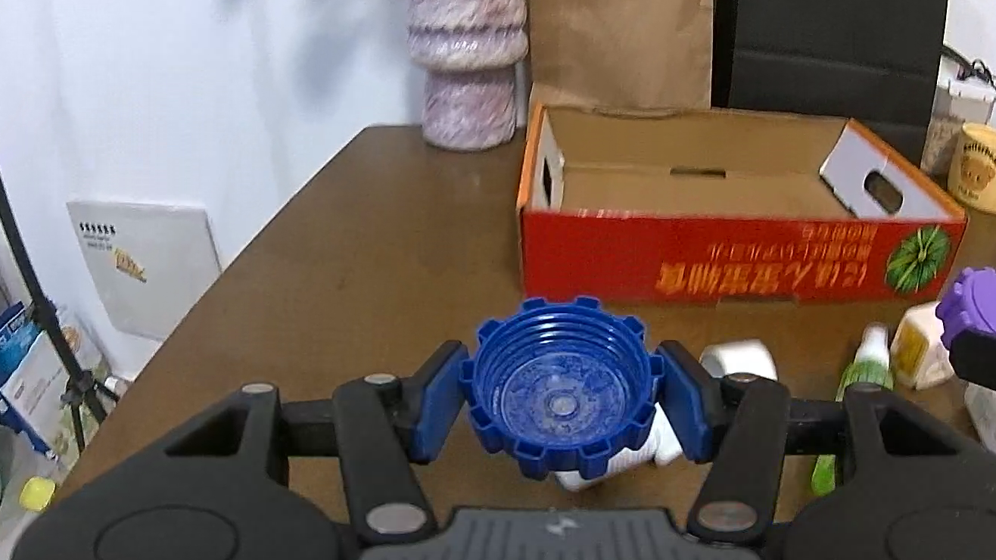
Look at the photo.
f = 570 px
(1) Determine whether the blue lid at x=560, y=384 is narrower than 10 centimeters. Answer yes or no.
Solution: yes
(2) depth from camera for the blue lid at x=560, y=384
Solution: 145 millimeters
